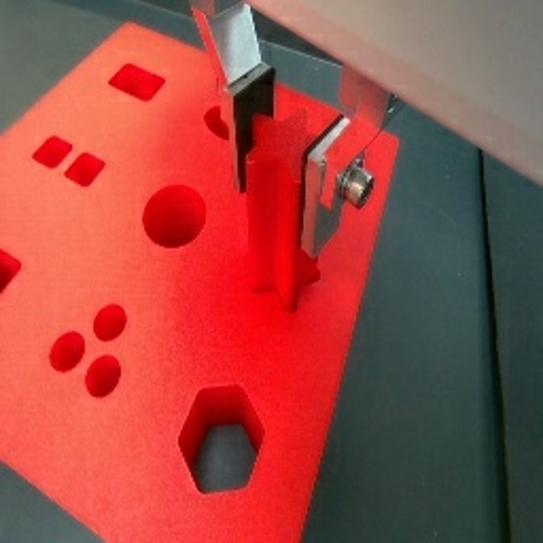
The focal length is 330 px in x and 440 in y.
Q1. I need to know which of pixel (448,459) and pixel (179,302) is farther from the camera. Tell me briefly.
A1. Probably pixel (448,459).

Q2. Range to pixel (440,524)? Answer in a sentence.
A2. Its depth is about 176mm.

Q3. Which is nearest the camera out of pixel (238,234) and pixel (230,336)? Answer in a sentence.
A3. Pixel (230,336) is closer to the camera.

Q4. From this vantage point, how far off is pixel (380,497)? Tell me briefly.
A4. Somewhere near 179mm.

